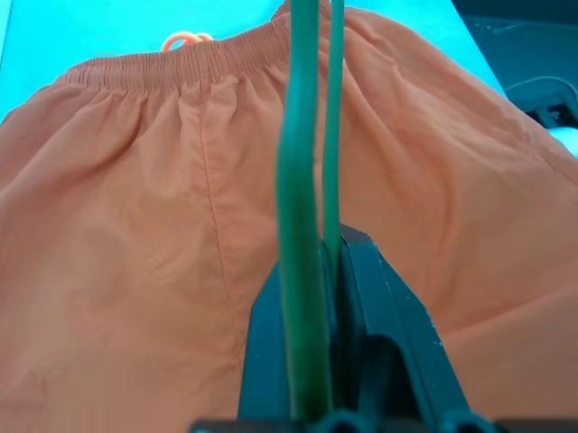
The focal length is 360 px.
[request] Camera-to-point x=178, y=15 range, in meters? Return JSON.
[reply] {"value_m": 0.317}
[request] what's the real distance point x=176, y=308 to point x=243, y=58
(in meters) Return JSON.
[reply] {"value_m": 0.176}
[request] I want to know how far point x=215, y=68 is from the camera. (in meters) Return JSON.
[reply] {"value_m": 0.246}
